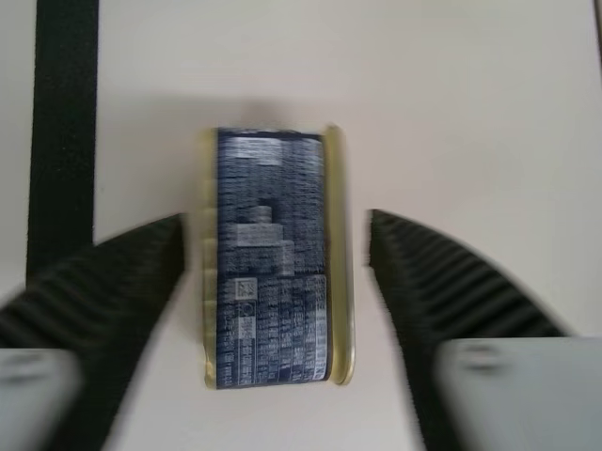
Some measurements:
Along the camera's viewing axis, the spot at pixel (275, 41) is 17.8 cm out.
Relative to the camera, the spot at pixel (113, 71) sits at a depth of 15.9 cm.
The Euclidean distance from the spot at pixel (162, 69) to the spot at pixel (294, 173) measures 8.6 cm.
